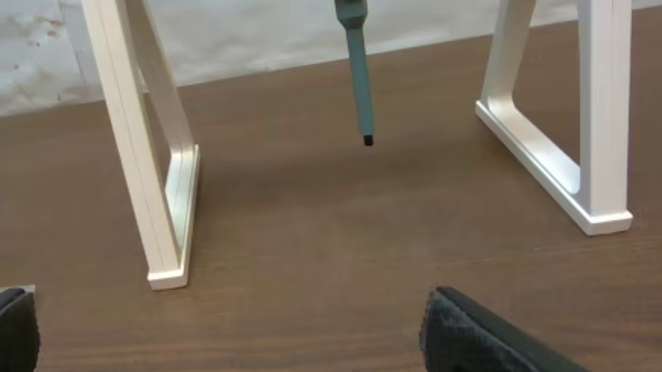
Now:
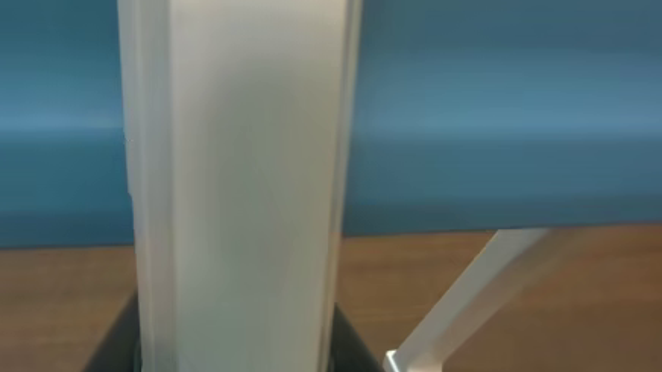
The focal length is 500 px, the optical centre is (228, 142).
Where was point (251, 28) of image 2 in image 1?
out of view
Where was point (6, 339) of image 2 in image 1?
[243, 127]
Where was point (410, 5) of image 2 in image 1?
out of view
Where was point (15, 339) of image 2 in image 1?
[248, 126]
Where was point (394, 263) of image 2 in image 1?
hidden
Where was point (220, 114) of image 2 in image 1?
out of view
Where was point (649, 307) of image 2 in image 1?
out of view
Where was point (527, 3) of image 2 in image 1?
out of view
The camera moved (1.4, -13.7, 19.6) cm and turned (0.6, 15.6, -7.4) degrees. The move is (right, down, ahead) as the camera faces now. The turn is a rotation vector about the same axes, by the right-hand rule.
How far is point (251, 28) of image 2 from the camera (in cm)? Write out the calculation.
In image 1: out of view, so can't triangulate
Estimated depth ≈ 5.1 cm
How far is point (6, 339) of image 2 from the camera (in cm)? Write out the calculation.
In image 1: (243, 127)
Lens distortion: small
Without the rotation = (243, 127) rotated by (-0.6, -15.6, 7.4) degrees = (106, 125)
Parallax in y = 125 − 339 = -214 px
Pixels from centre = 125 − 142 = -17 px
Depth = (focal length × move down − pixels from centre × move ahead) / parallax = (500 × (-13.7) − (-17) × 19.6) / (-214) = (-6850 − (-333.2)) / (-214) = -6516.8 / (-214) = 30.5 cm
